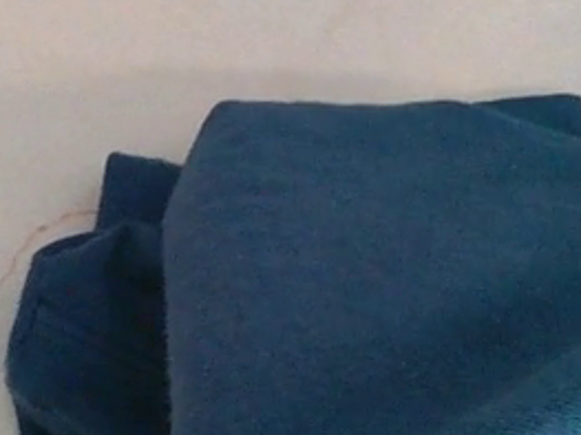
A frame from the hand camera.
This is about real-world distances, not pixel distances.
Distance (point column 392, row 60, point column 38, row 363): 14.4 cm.
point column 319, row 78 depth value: 26.6 cm.
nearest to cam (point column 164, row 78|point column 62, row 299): Point column 62, row 299.
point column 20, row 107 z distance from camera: 23.6 cm.
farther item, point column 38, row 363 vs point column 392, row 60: Point column 392, row 60.
